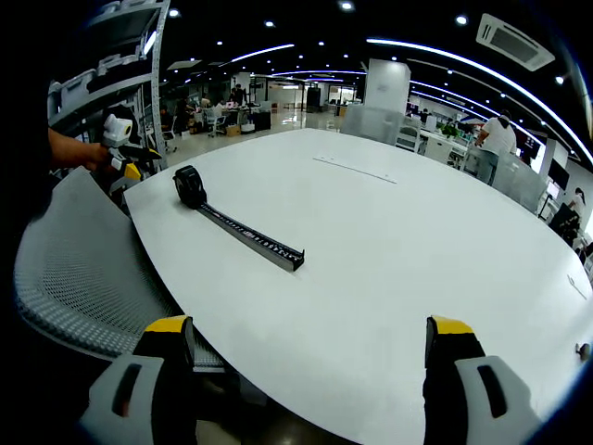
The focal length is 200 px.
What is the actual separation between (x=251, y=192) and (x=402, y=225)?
349 millimetres

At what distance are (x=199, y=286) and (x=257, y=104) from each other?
232.33 inches

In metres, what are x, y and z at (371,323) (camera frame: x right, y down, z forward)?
(0.081, 0.114, 0.209)

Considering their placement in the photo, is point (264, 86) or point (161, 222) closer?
point (161, 222)

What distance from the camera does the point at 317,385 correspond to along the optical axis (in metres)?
0.150

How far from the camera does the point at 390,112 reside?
1.225m

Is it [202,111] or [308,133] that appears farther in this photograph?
[202,111]

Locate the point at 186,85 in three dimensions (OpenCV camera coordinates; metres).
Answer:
(-3.630, -4.424, 4.048)

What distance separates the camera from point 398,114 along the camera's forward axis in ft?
3.915

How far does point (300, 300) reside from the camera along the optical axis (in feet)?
0.766

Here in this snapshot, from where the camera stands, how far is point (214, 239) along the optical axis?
1.025 feet

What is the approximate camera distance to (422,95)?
15.071 feet

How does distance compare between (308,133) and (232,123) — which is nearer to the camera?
(308,133)

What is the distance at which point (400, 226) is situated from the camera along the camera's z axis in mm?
371

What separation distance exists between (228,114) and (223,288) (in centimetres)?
539.6

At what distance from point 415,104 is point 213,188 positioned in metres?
7.102

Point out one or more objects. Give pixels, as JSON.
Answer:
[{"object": "mesh chair", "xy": [74, 269]}]

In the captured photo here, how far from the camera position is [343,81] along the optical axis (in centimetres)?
514.9
